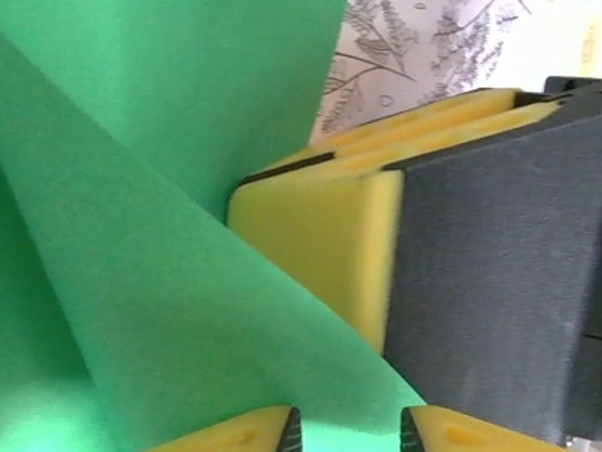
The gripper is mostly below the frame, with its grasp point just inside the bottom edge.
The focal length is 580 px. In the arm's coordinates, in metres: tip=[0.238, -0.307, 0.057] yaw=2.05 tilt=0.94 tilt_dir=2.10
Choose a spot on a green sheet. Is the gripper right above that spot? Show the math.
Green sheet: at (116, 48)
Going straight down, the gripper lands at: (341, 426)
Error right in the image ≈ -0.004 m
Error up in the image ≈ 0.058 m
Image right, in the arm's axes = (cos(yaw), sin(yaw)) = (cos(2.05), sin(2.05)) = (-0.461, 0.887)
Image up, in the arm's axes = (-sin(yaw), cos(yaw)) = (-0.887, -0.461)
Move = error right × image right + error up × image up = -0.004 × (-0.461, 0.887) + 0.058 × (-0.887, -0.461) = (-0.050, -0.030) m
Target = tip + move = (0.238, -0.307) + (-0.050, -0.030) = (0.188, -0.337) m
Length of the move = √((-0.050)² + (-0.030)²) = 0.058 m
Lined up (within 0.02 m)? 0.058 ≥ 0.02, so no
